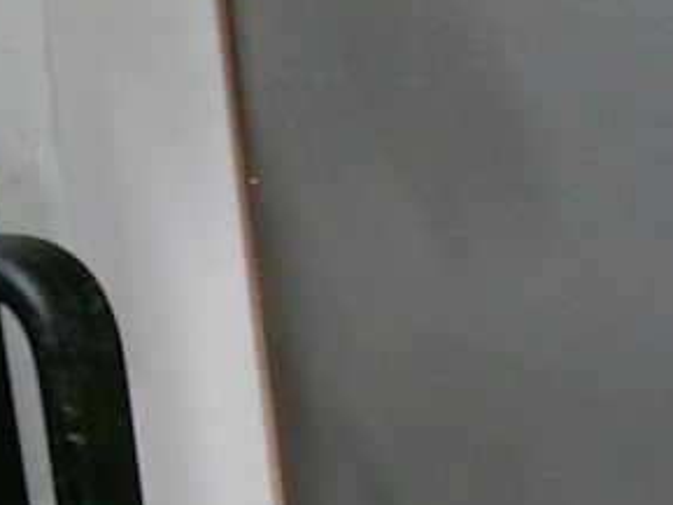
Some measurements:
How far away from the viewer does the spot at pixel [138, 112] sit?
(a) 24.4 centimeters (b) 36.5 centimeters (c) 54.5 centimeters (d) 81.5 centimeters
(a) 24.4 centimeters
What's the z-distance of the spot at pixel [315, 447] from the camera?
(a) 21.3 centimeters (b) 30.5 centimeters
(b) 30.5 centimeters
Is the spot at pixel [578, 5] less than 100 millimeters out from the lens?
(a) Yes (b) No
(b) No
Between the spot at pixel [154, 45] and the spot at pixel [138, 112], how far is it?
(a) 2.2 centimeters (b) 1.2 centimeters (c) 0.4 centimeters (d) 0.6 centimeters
(a) 2.2 centimeters
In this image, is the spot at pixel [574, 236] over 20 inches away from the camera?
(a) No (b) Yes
(a) No
